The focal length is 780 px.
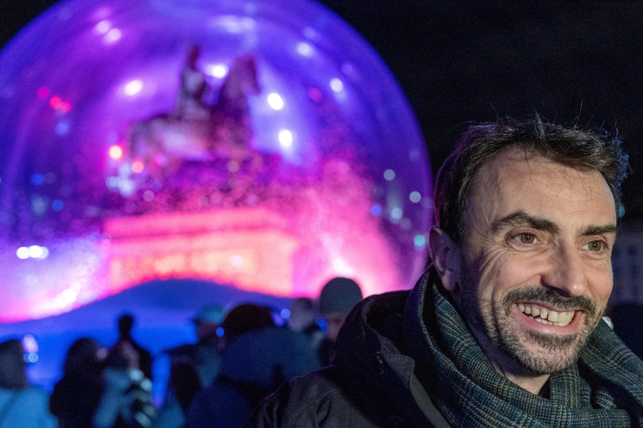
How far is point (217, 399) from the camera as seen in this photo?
311cm

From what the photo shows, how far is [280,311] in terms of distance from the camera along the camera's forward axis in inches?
396

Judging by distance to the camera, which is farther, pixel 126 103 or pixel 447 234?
pixel 126 103

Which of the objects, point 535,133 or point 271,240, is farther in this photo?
point 271,240

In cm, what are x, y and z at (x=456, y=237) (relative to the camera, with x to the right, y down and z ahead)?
(31, 5, 180)

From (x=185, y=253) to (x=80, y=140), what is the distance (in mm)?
2074

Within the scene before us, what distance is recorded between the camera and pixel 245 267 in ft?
34.8

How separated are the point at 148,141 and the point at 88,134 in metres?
0.82

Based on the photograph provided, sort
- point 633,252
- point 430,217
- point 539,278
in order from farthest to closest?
point 633,252
point 430,217
point 539,278

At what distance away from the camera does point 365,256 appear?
999 centimetres

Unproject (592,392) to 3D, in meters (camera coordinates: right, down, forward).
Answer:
(0.64, 0.42, 1.81)

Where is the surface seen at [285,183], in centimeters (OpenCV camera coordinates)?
(-47, -40, 1026)

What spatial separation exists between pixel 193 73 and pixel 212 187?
1544 millimetres

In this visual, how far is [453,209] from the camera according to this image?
1826mm

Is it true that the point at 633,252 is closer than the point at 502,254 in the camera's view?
No

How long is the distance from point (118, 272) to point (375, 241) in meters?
3.53

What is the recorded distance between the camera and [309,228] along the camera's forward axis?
33.8ft

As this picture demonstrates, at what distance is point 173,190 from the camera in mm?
10437

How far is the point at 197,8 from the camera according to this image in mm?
9523

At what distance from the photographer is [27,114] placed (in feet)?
33.5

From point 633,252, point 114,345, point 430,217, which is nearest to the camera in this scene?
point 114,345

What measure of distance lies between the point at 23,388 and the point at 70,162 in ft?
21.5

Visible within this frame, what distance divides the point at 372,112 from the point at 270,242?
7.19 feet
